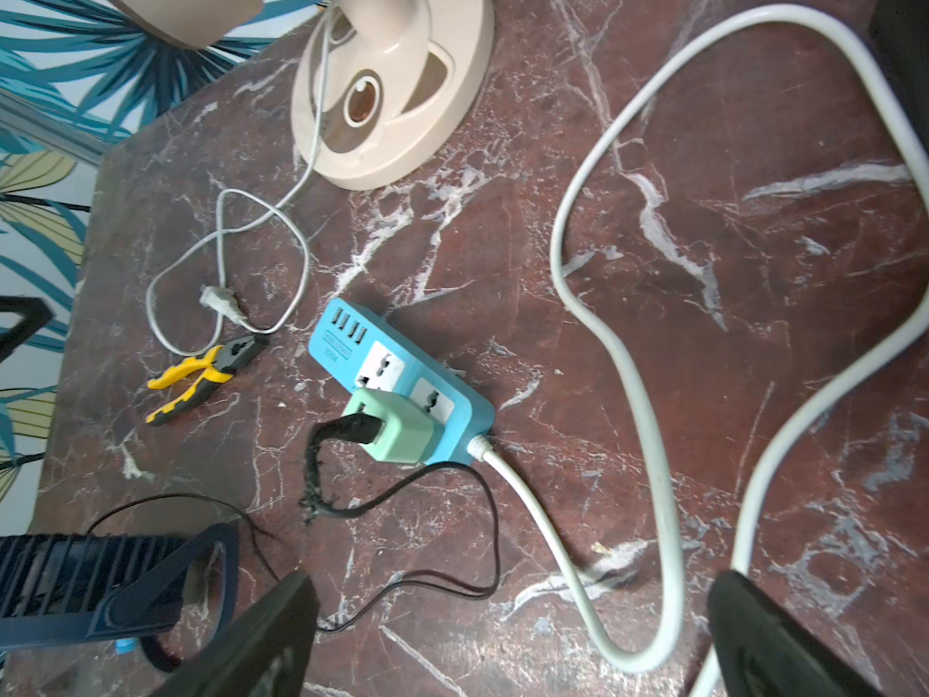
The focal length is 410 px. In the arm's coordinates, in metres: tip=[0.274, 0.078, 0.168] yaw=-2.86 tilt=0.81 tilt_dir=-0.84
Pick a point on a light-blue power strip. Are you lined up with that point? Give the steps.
Light-blue power strip: pixel (398, 372)
Where the gripper would land if lowered vertically: (626, 519)
Offset right in the picture: about -0.144 m
Offset up in the picture: about 0.086 m
Picture right, in the arm's axes = (cos(yaw), sin(yaw)) = (cos(-2.86), sin(-2.86)) = (-0.961, -0.278)
Picture up, in the arm's axes = (-sin(yaw), cos(yaw)) = (0.278, -0.961)
Move = offset right * picture right + offset up * picture up = -0.144 * (-0.961, -0.278) + 0.086 * (0.278, -0.961) = (0.162, -0.043) m
Goal = tip + move = (0.274, 0.078) + (0.162, -0.043) = (0.436, 0.035) m
Length of the move = sqrt(0.162^2 + (-0.043)^2) = 0.168 m
Lined up (within 0.02 m)? 0.168 >= 0.02, so no
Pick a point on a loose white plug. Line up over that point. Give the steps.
Loose white plug: pixel (221, 299)
Where the gripper would land if lowered vertically: (626, 519)
Offset right in the picture: about -0.385 m
Offset up in the picture: about 0.179 m
Picture right, in the arm's axes = (cos(yaw), sin(yaw)) = (cos(-2.86), sin(-2.86)) = (-0.961, -0.278)
Picture up, in the arm's axes = (-sin(yaw), cos(yaw)) = (0.278, -0.961)
Move = offset right * picture right + offset up * picture up = -0.385 * (-0.961, -0.278) + 0.179 * (0.278, -0.961) = (0.420, -0.065) m
Goal = tip + move = (0.274, 0.078) + (0.420, -0.065) = (0.694, 0.013) m
Length of the move = sqrt(0.420^2 + (-0.065)^2) = 0.425 m
Lined up to begin with (within 0.02 m)? 0.425 >= 0.02, so no
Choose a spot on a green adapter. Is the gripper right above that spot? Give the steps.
Green adapter: pixel (398, 428)
Where the gripper would land if lowered vertically: (626, 519)
Offset right in the picture: about -0.106 m
Offset up in the picture: about 0.045 m
Picture right, in the arm's axes = (cos(yaw), sin(yaw)) = (cos(-2.86), sin(-2.86)) = (-0.961, -0.278)
Picture up, in the arm's axes = (-sin(yaw), cos(yaw)) = (0.278, -0.961)
Move = offset right * picture right + offset up * picture up = -0.106 * (-0.961, -0.278) + 0.045 * (0.278, -0.961) = (0.114, -0.014) m
Goal = tip + move = (0.274, 0.078) + (0.114, -0.014) = (0.388, 0.064) m
Length of the move = sqrt(0.114^2 + (-0.014)^2) = 0.115 m
Lined up (within 0.02 m)? 0.115 >= 0.02, so no
